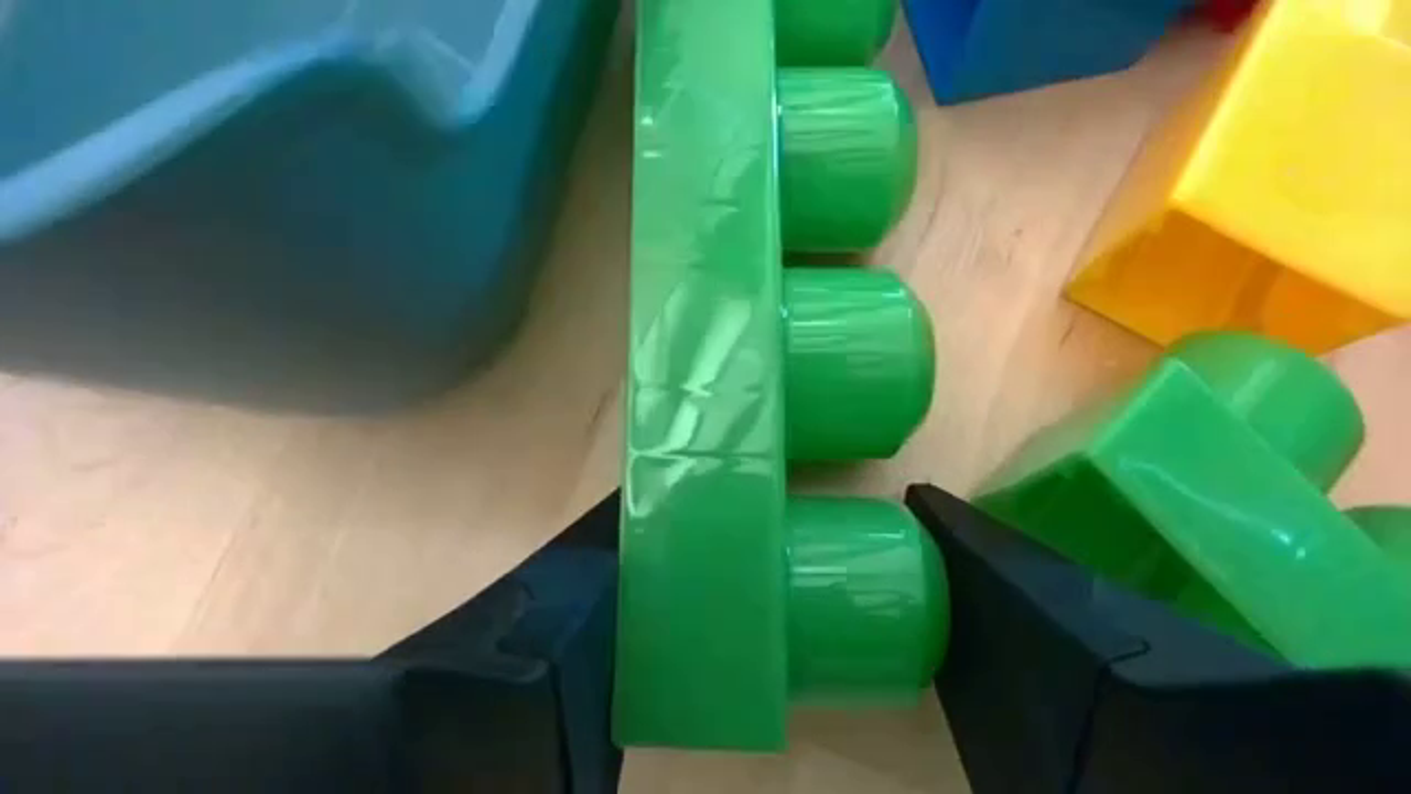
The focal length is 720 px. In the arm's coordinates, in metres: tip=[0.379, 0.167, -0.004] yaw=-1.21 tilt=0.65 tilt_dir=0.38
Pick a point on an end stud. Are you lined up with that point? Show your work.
End stud: at (885, 585)
Where the gripper would land if lowered straight down: (777, 528)
Error right in the picture ≈ 0.010 m
Error up in the picture ≈ -0.010 m
Picture right, in the arm's axes = (cos(yaw), sin(yaw)) = (cos(-1.21), sin(-1.21)) = (0.353, -0.936)
Picture up, in the arm's axes = (-sin(yaw), cos(yaw)) = (0.936, 0.353)
Move = error right × picture right + error up × picture up = 0.010 × (0.353, -0.936) + (-0.010) × (0.936, 0.353) = (-0.006, -0.013) m
Target = tip + move = (0.379, 0.167) + (-0.006, -0.013) = (0.373, 0.154) m
Length of the move = √((-0.006)² + (-0.013)²) = 0.014 m
Lined up (within 0.02 m)? 0.014 < 0.02, so yes
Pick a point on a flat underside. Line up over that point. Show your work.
Flat underside: at (640, 629)
Where the gripper would land if lowered straight down: (777, 528)
Error right in the picture ≈ -0.017 m
Error up in the picture ≈ -0.015 m
Picture right, in the arm's axes = (cos(yaw), sin(yaw)) = (cos(-1.21), sin(-1.21)) = (0.353, -0.936)
Picture up, in the arm's axes = (-sin(yaw), cos(yaw)) = (0.936, 0.353)
Move = error right × picture right + error up × picture up = -0.017 × (0.353, -0.936) + (-0.015) × (0.936, 0.353) = (-0.020, 0.011) m
Target = tip + move = (0.379, 0.167) + (-0.020, 0.011) = (0.359, 0.178) m
Length of the move = √((-0.020)² + 0.011²) = 0.023 m
Lined up to begin with (within 0.02 m)? 0.023 ≥ 0.02, so no
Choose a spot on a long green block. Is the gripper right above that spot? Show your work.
Long green block: at (706, 378)
Where the gripper would land if lowered straight down: (777, 528)
Error right in the picture ≈ -0.010 m
Error up in the picture ≈ 0.012 m
Picture right, in the arm's axes = (cos(yaw), sin(yaw)) = (cos(-1.21), sin(-1.21)) = (0.353, -0.936)
Picture up, in the arm's axes = (-sin(yaw), cos(yaw)) = (0.936, 0.353)
Move = error right × picture right + error up × picture up = -0.010 × (0.353, -0.936) + 0.012 × (0.936, 0.353) = (0.008, 0.014) m
Target = tip + move = (0.379, 0.167) + (0.008, 0.014) = (0.387, 0.181) m
Length of the move = √(0.008² + 0.014²) = 0.016 m
Lined up (within 0.02 m)? 0.016 < 0.02, so yes
